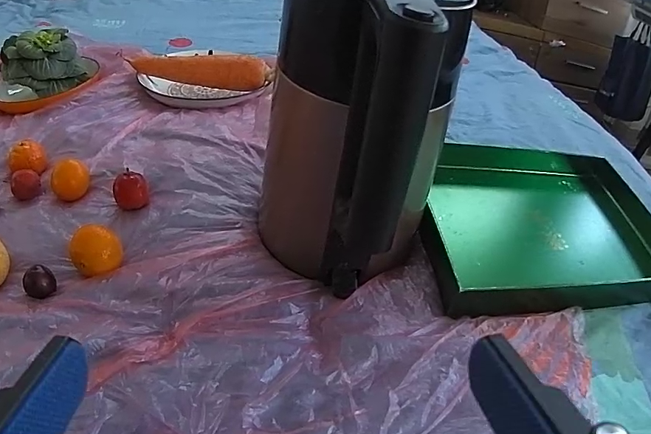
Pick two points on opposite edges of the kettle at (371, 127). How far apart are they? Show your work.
True span ≈ 12.5 cm
Edges: (271, 106), (442, 143)
Span in pixels = √((442 - 271)² + (143 - 106)²) = 175 px
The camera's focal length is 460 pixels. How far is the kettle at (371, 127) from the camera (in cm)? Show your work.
Distance from the camera = focal length · true span / span in pixels = 460 · 12.5 / 175 = 32.9 cm
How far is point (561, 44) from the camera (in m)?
1.50
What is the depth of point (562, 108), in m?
0.68
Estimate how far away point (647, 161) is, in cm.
157.0
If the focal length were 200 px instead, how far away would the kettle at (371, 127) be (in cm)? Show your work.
Distance from the camera = focal length · true span / span in pixels = 200 · 12.5 / 175 = 14.3 cm
